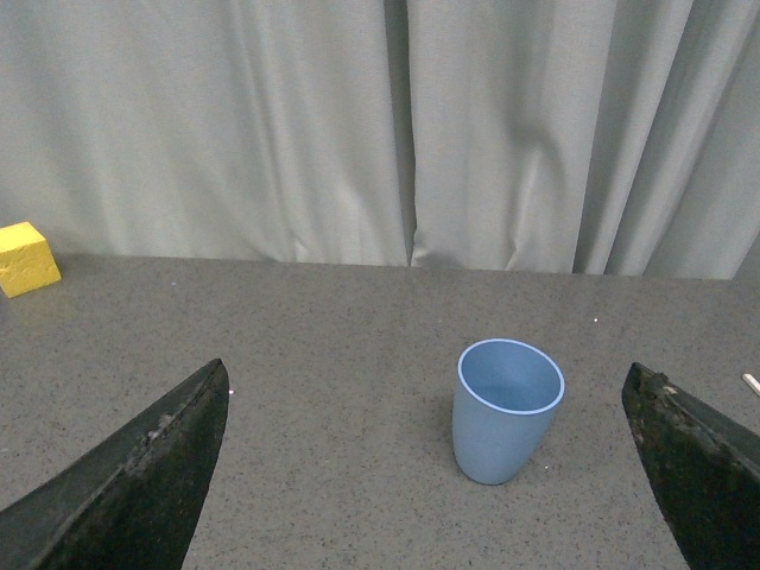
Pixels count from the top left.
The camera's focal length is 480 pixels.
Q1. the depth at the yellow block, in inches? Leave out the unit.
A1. 22.3

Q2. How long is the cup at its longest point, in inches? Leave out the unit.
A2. 4.6

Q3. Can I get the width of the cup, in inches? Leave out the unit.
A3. 2.7

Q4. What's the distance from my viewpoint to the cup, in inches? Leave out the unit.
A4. 15.4

